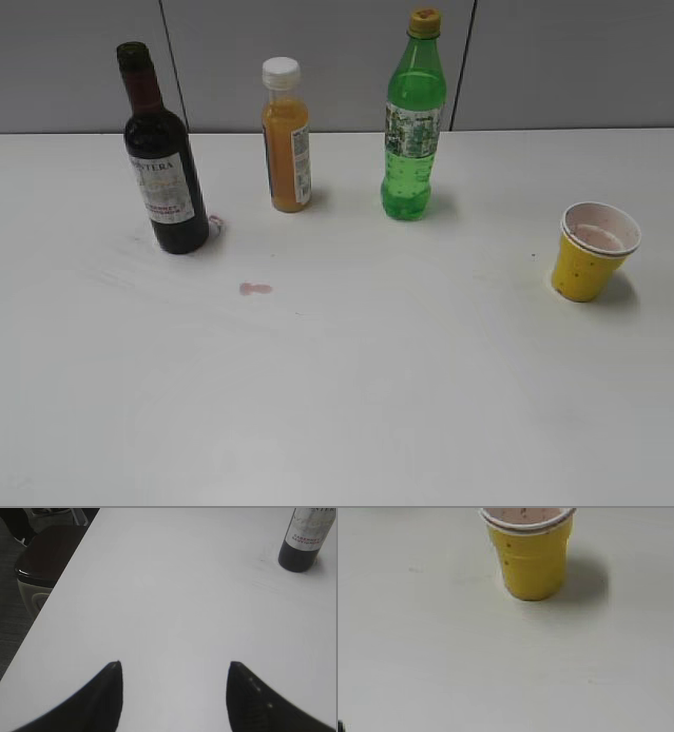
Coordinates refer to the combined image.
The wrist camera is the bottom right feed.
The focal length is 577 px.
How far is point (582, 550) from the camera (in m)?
0.471
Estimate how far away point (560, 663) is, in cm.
40.3
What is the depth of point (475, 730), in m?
0.375
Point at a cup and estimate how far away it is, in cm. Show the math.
Position in the image: (529, 532)
Endpoints: (492, 543), (573, 515)
Span in pixels = sqrt((573 - 492)^2 + (543 - 515)^2) = 86 px
Actual span ≈ 5.8 cm
Distance from the camera = focal length * actual span / span in pixels = 577 * 5.8 / 86 = 38.9 cm
